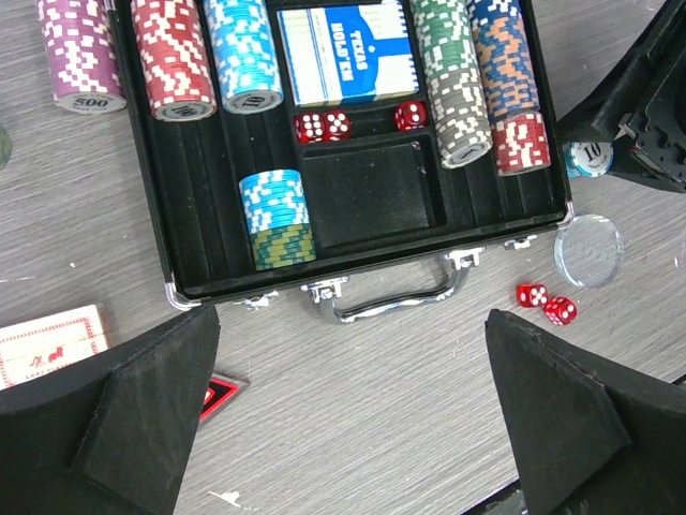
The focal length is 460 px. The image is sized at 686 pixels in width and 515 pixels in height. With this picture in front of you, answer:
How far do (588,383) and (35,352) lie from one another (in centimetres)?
30.7

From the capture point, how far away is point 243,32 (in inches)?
11.28

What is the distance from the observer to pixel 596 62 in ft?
1.310

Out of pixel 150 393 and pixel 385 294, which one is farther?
pixel 385 294

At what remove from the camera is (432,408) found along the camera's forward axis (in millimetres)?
355

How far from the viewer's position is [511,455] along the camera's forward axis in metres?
0.368

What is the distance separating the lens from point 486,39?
1.091ft

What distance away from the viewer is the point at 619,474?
7.3cm

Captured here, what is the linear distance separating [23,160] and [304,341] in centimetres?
21.9

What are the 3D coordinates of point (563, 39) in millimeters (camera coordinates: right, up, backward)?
(191, 189, -392)

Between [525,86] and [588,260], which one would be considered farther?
[588,260]

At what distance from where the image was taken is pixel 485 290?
0.368 m

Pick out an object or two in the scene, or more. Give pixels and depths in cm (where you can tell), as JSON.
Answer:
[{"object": "black briefcase", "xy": [373, 195], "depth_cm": 34.3}, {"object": "red-backed deck", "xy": [43, 343], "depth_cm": 28.4}, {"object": "clear disc", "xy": [588, 250]}]

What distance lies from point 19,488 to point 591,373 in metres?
0.095

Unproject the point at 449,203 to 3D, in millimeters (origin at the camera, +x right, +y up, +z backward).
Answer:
(82, 41, -352)

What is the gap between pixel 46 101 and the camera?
1.005ft

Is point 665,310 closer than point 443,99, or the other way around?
point 443,99

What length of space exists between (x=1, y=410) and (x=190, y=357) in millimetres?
60
